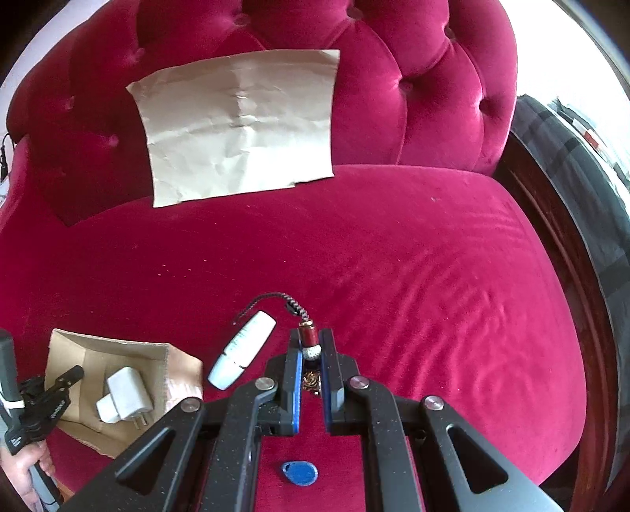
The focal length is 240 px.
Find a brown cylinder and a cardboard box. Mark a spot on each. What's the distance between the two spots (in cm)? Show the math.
Brown cylinder: at (307, 329), depth ≈ 10.3 cm
Cardboard box: at (171, 374), depth ≈ 16.0 cm
Offset in the image plane ≈ 12.6 cm
Depth offset = 16.0 - 10.3 = 5.7 cm
Distance = sqrt(offset in the image plane^2 + depth offset^2) = sqrt(12.6^2 + 5.7^2) = 13.8 cm
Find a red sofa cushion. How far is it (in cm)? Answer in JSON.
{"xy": [425, 89], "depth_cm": 29.6}
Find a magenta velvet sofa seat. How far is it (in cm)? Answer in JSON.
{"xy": [432, 279], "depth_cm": 26.6}
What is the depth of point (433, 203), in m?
0.330
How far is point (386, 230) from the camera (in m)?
0.303
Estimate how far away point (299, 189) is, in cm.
34.7
